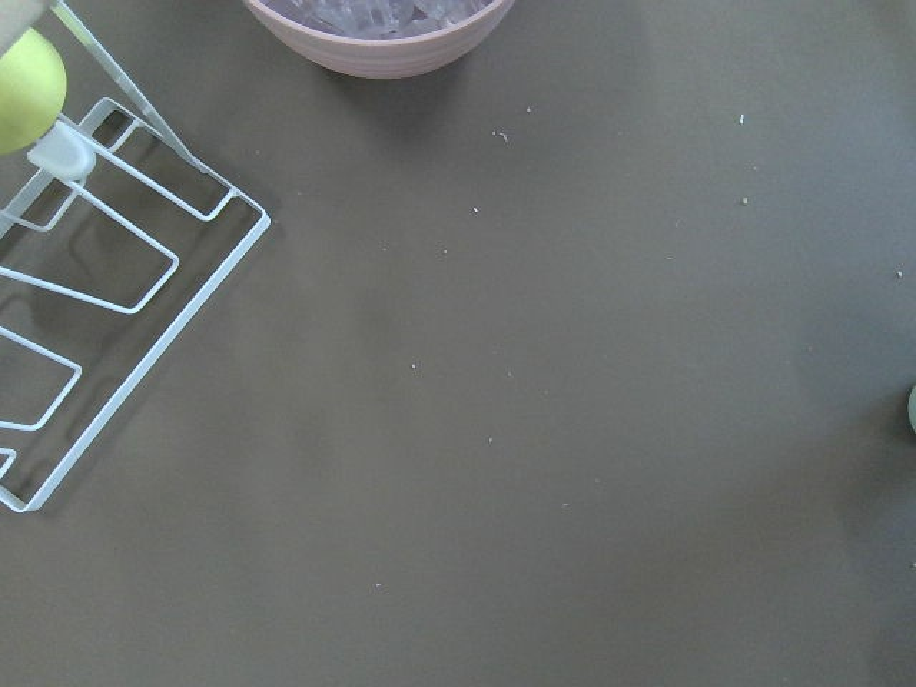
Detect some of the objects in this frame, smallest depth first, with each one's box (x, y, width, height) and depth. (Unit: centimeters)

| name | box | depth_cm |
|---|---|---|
| pink bowl | [243, 0, 272, 79] | 35.9 |
| white wire dish rack | [0, 1, 271, 511] | 41.0 |

